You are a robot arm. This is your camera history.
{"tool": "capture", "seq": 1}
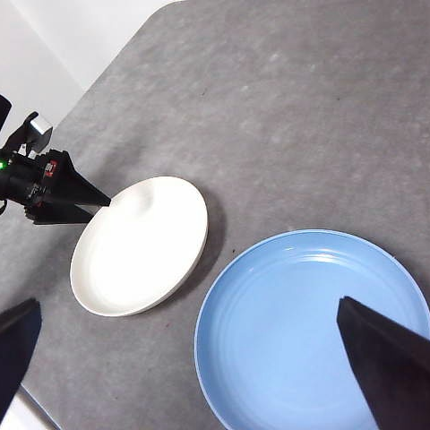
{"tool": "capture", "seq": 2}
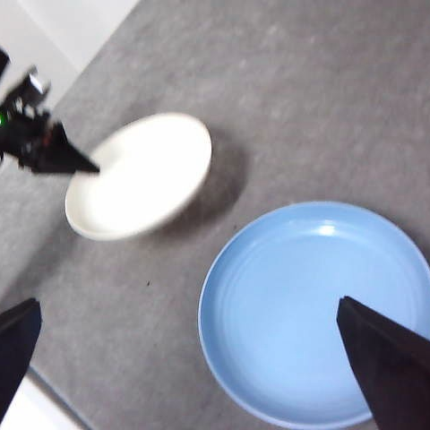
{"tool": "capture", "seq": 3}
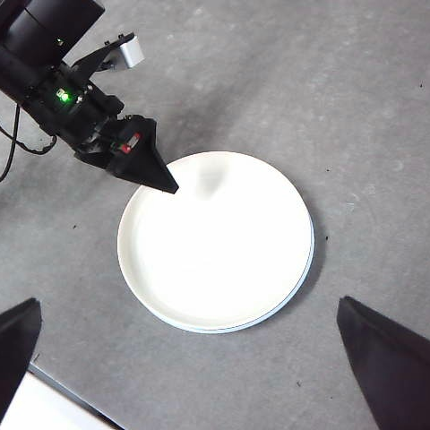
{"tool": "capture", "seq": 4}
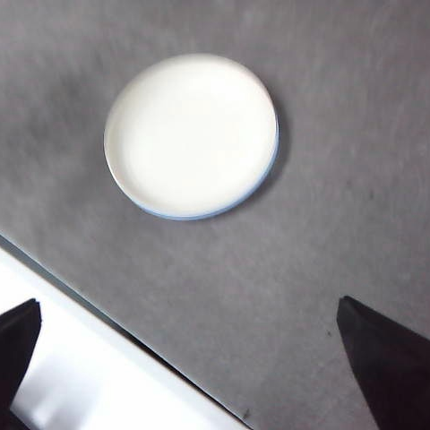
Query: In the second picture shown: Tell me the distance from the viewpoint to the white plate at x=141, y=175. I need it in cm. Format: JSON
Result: {"value_cm": 53.1}
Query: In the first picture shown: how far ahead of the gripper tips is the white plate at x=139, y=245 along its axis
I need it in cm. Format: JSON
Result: {"value_cm": 36.5}
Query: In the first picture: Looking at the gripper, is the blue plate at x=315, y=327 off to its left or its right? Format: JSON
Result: {"value": "right"}
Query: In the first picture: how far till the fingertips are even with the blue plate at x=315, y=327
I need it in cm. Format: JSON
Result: {"value_cm": 19.3}
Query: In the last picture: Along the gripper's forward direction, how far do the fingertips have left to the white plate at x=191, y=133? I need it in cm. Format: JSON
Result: {"value_cm": 39.3}
